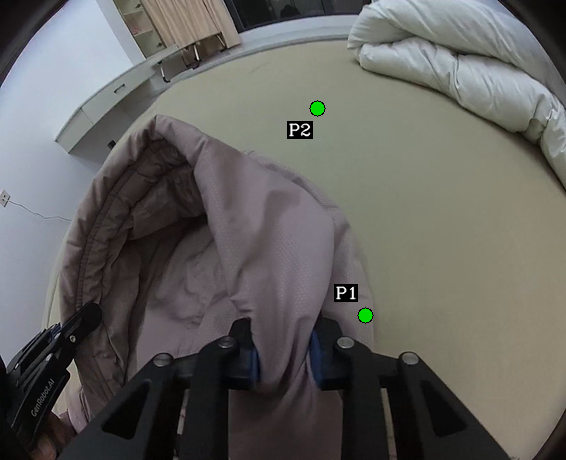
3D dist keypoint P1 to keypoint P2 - 30.7 centimetres.
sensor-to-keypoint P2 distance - 28.8 centimetres.
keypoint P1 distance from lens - 11.2 centimetres.
